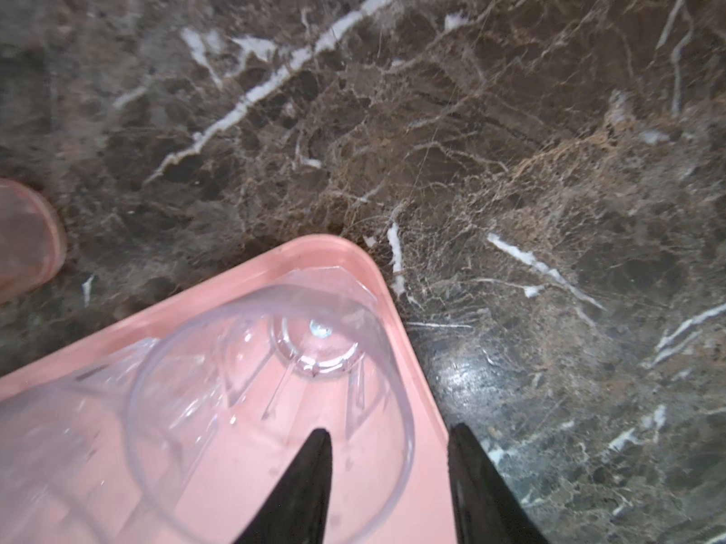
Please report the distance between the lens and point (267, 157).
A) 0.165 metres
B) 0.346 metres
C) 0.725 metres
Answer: A
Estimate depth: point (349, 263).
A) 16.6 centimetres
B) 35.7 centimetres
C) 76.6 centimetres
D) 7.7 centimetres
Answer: A
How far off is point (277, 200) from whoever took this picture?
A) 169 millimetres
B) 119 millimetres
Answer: A
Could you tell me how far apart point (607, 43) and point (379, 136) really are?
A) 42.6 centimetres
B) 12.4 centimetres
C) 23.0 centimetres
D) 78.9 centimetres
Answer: B
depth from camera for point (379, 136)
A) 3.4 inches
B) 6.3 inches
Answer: B
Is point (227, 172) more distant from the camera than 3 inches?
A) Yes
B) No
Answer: A
